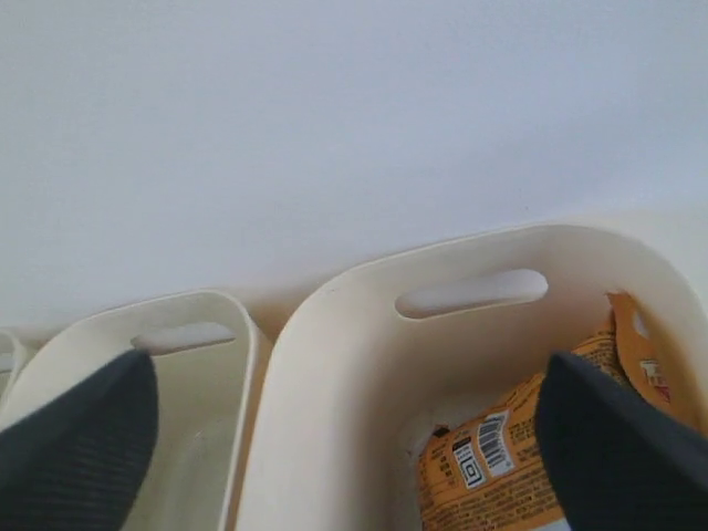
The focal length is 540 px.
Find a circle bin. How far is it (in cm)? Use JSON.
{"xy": [365, 376], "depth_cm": 30.2}
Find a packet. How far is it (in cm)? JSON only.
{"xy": [482, 480], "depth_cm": 25.5}
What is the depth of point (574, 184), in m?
0.215
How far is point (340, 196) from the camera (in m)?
0.236
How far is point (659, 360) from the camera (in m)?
0.220
